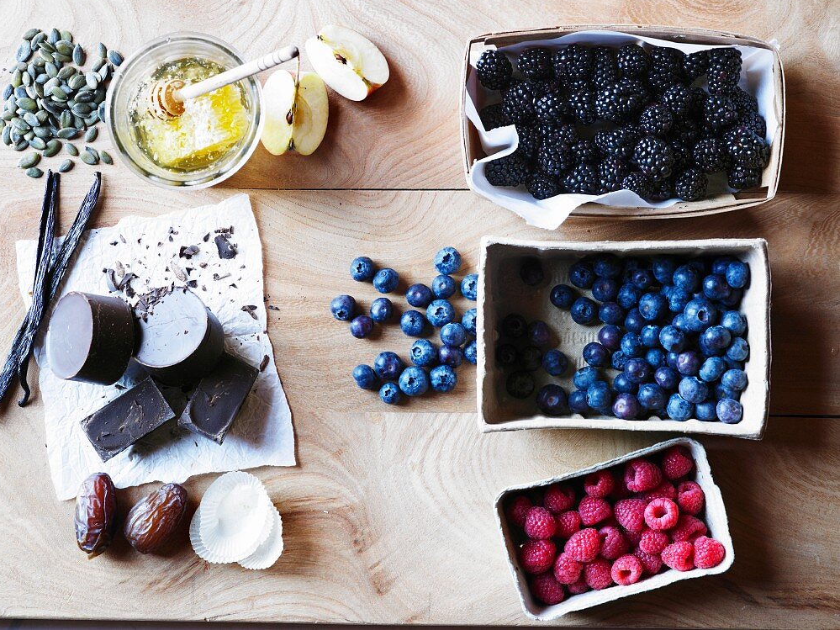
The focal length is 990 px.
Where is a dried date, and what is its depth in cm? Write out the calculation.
Position in the image: (96, 513)
Opposite edges: (92, 557), (99, 473)
Span in pixels = √((99 - 92)² + (557 - 473)²) = 84 px
Physical span ≈ 4.6 cm
Depth = focal length × physical span / span in pixels = 990 × 4.6 / 84 = 54.2 cm
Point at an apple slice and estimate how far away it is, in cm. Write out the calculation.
Position in the image: (347, 61)
Opposite edges: (309, 38), (381, 85)
Span in pixels = √((381 - 309)² + (85 - 38)²) = 86 px
Physical span ≈ 4.7 cm
Depth = focal length × physical span / span in pixels = 990 × 4.7 / 86 = 54.1 cm
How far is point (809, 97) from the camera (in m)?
0.55
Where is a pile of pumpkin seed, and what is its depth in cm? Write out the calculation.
Position in the image: (55, 99)
Opposite edges: (38, 177), (70, 33)
Span in pixels = √((70 - 38)² + (177 - 33)²) = 148 px
Physical span ≈ 8.4 cm
Depth = focal length × physical span / span in pixels = 990 × 8.4 / 148 = 56.2 cm
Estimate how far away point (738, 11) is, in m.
0.55
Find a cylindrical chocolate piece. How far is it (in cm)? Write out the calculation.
Position in the image: (179, 339)
Opposite edges: (175, 385), (182, 288)
Span in pixels = √((182 - 175)² + (385 - 288)²) = 97 px
Physical span ≈ 5.1 cm
Depth = focal length × physical span / span in pixels = 990 × 5.1 / 97 = 52.1 cm
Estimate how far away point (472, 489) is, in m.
0.55
